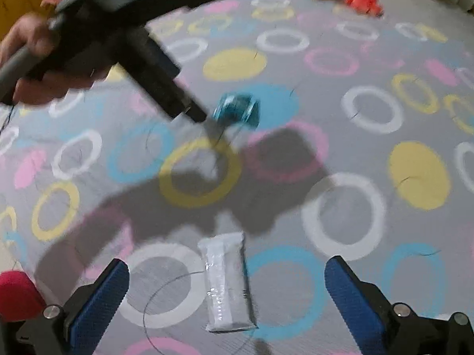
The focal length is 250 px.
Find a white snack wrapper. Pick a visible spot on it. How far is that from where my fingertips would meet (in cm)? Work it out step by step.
Where the fingertips would meet: at (231, 260), depth ~ 12.9 cm
White snack wrapper: at (223, 252), depth ~ 24.9 cm
Ahead = object depth - fingertip depth = 24.9 - 12.9 = 12.0 cm
Right of the fingertips ~ -0.7 cm
Down from the fingertips ~ 2.5 cm
Distance = sqrt(ahead**2 + right**2 + down**2) = sqrt(12.0**2 + (-0.7)**2 + 2.5**2) = 12.3 cm
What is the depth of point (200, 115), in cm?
22.4
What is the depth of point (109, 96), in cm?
40.9
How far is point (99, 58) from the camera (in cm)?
13.8
